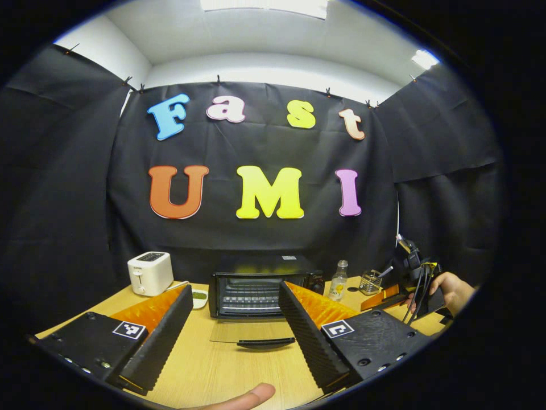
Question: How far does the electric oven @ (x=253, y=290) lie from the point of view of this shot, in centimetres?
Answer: 57.6 centimetres.

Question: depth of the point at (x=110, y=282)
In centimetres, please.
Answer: The camera is 55.9 centimetres from the point at (x=110, y=282).

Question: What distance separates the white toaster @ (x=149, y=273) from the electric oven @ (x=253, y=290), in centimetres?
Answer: Around 37.6 centimetres, point to point.

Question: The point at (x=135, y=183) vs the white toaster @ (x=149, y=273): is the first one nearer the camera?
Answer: no

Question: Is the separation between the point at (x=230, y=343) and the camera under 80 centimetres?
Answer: yes

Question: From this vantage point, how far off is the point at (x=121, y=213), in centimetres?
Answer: Around 65.0 centimetres.

